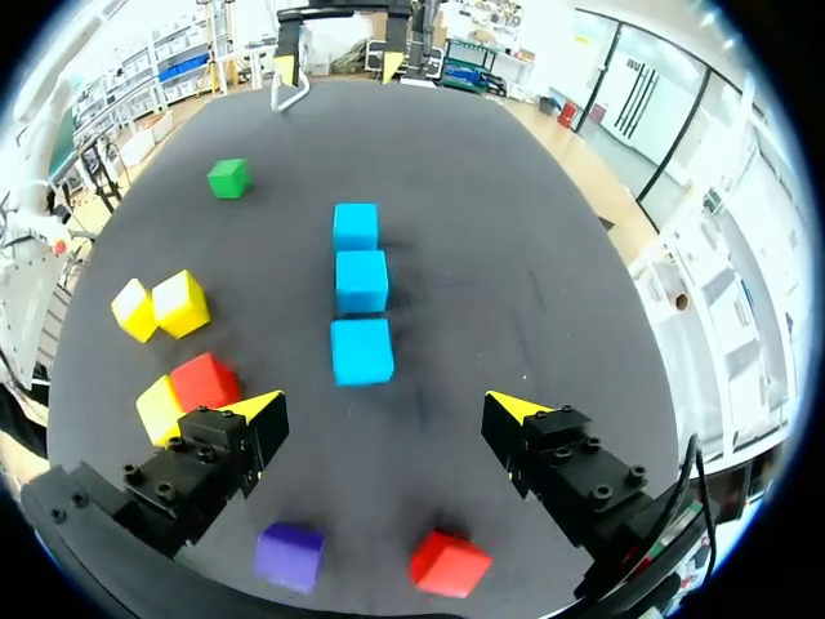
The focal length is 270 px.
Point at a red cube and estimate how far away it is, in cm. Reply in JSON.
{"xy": [204, 381], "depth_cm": 11.3}
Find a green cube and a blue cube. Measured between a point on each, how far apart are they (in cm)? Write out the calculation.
Green cube: at (230, 179), depth ≈ 20.4 cm
Blue cube: at (362, 347), depth ≈ 13.6 cm
Offset across the image ≈ 19.5 cm
Depth offset = 20.4 − 13.6 = 6.8 cm
Distance = √(offset across the image² + depth offset²) = √(19.5² + 6.8²) = 20.7 cm
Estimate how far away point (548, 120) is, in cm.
276.5
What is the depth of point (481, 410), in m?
0.149
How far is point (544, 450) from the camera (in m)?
0.065
